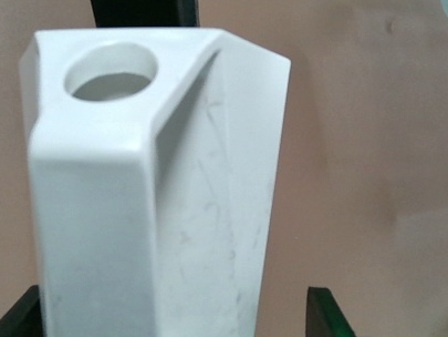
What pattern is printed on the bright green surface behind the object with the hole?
The surface is plain brown, not green.

The gripper should point straight at the spot at x=148, y=245. How far must it move in each in-plane direction?
left by 0.002 m; up by 0.049 m

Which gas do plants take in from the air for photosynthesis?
Carbon dioxide

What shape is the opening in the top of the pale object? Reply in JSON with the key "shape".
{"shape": "round"}

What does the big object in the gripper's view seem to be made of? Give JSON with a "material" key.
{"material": "plastic"}

